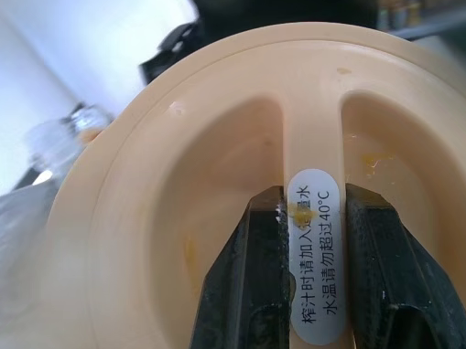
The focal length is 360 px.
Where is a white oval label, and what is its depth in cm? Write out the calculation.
Pixel: (316, 247)
Opposite edges: (313, 169), (319, 344)
Size in pixels = √((319 - 313)² + (344 - 169)²) = 175 px
Actual size ≈ 4.0 cm
Distance = focal length · actual size / size in pixels = 360 · 4.0 / 175 = 8.2 cm
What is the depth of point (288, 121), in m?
0.099
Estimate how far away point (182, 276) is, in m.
0.101
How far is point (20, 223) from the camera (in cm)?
51.6
